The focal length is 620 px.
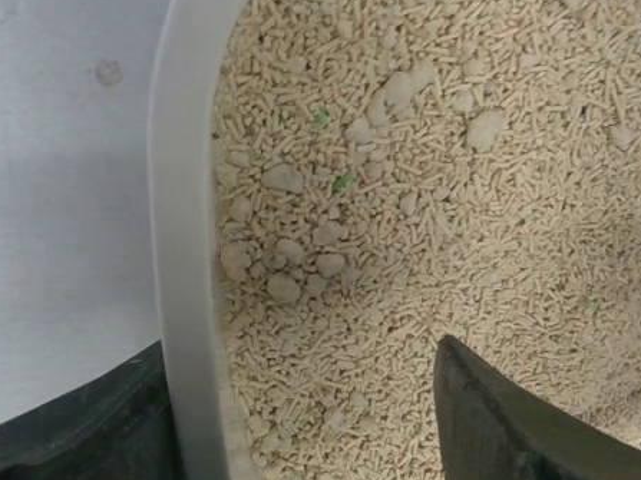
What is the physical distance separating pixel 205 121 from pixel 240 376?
0.08 metres

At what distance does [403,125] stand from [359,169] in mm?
18

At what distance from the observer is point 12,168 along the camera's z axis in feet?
0.52

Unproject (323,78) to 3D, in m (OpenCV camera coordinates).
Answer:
(0.001, -0.042, 0.164)

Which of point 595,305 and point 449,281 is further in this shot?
point 595,305

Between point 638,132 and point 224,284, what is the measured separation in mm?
149

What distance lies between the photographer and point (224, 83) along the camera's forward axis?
0.16 metres

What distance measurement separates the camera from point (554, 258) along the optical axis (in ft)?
0.72

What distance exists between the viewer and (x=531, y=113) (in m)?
0.19

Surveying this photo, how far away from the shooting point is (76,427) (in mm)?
87

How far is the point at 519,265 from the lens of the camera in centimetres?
21.5

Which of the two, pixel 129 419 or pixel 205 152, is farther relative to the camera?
pixel 205 152

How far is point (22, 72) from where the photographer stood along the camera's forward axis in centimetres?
15.3

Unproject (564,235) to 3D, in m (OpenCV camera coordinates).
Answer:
(0.086, -0.001, 0.217)

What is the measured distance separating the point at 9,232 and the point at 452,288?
5.28 inches

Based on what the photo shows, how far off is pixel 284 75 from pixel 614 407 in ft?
0.67

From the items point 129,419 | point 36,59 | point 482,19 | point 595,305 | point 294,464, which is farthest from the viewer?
point 595,305

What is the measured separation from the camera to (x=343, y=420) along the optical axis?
0.675ft

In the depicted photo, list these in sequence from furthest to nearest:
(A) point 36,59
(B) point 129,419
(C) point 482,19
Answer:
(C) point 482,19
(A) point 36,59
(B) point 129,419

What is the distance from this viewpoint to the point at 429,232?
0.627ft

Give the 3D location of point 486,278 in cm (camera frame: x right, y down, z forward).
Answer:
(5.7, 1.3, 21.1)

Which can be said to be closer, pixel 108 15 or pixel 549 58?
pixel 108 15
